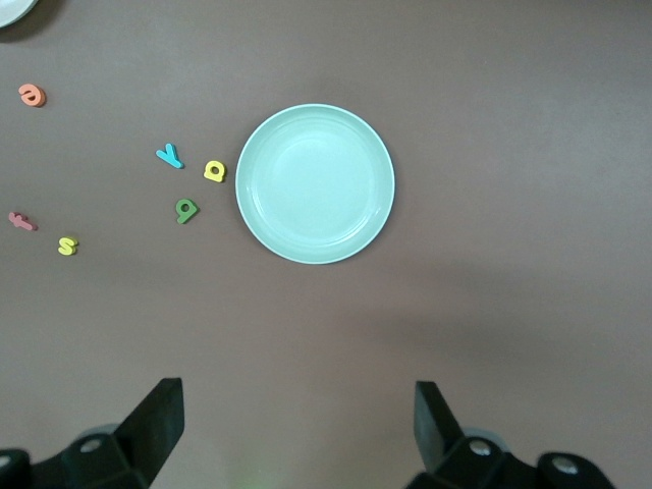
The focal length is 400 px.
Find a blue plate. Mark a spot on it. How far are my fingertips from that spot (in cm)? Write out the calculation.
Where the fingertips would meet: pixel (302, 389), depth ≈ 16.4 cm
Blue plate: pixel (316, 172), depth ≈ 50.9 cm
Ahead = object depth - fingertip depth = 50.9 - 16.4 = 34.5 cm
Right of the fingertips ≈ -0.5 cm
Down from the fingertips ≈ -15.4 cm
Straight-line distance = √(ahead² + right² + down²) = √(34.5² + (-0.5)² + (-15.4)²) = 37.8 cm
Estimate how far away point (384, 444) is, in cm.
60.4
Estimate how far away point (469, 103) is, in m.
0.49
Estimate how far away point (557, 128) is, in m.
0.49
